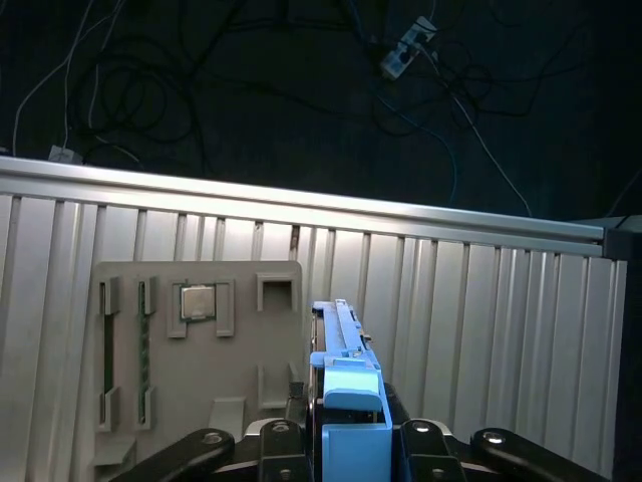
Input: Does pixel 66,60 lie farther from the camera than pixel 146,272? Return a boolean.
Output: True
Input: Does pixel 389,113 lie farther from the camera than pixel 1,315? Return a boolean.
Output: True
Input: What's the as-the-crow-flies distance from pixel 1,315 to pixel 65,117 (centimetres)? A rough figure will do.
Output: Approx. 102 cm.
